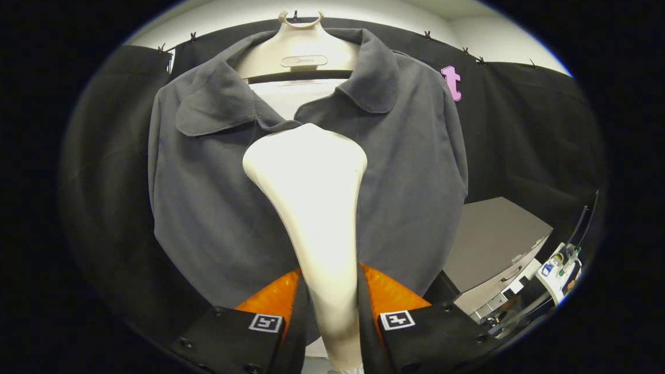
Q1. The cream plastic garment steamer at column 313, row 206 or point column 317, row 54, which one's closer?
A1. Going with the cream plastic garment steamer at column 313, row 206.

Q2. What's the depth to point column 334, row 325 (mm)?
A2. 104 millimetres or so.

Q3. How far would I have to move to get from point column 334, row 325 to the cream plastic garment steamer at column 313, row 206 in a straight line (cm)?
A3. I get 10.5 centimetres.

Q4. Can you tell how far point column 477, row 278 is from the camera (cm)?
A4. Its depth is about 25.7 centimetres.

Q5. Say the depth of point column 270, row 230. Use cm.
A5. It's roughly 19.4 centimetres from the lens.

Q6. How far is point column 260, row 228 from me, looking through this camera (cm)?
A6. It's roughly 19.2 centimetres from the lens.

